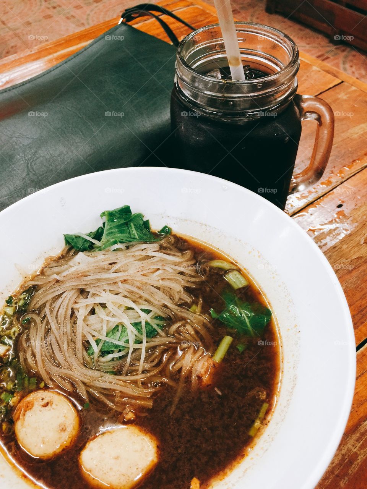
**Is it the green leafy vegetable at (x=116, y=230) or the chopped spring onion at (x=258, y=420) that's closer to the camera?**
chopped spring onion

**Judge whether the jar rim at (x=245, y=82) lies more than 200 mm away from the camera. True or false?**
true

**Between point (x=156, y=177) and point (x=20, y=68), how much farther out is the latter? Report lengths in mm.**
124

